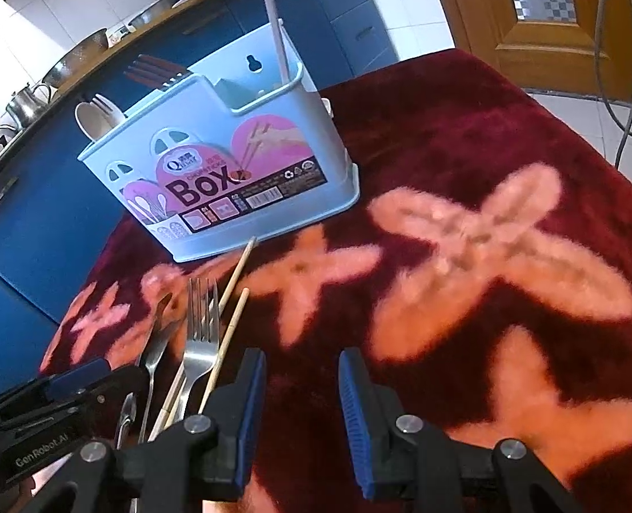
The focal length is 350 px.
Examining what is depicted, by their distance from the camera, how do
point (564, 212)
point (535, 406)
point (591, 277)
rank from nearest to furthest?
point (535, 406) < point (591, 277) < point (564, 212)

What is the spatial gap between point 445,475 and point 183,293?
0.255m

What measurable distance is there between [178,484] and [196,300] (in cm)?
21.7

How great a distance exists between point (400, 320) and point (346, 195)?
12.0 cm

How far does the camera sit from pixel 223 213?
0.884 feet

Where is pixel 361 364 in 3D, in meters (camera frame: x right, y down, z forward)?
(0.015, 0.036, 0.111)

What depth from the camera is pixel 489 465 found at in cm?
6.4

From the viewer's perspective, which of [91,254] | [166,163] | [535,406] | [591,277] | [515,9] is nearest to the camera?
[535,406]

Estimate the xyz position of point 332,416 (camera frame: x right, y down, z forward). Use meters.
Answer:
(0.008, 0.075, 0.153)

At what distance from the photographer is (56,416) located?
0.128 meters

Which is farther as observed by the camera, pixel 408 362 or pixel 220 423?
pixel 408 362

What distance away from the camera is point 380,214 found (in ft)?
0.794

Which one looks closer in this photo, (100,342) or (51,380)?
(51,380)

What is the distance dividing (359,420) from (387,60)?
161.6 cm

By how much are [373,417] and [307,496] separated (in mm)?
82

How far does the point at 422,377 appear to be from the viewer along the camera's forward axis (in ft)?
0.482

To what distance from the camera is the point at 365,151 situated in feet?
1.018

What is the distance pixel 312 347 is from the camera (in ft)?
0.607

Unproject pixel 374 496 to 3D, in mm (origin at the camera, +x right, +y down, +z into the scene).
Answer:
(14, 54, 65)

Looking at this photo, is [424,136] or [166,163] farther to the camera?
[424,136]

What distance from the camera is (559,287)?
0.465 feet

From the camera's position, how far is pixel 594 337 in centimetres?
11.7

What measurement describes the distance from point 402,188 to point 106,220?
65.9 cm
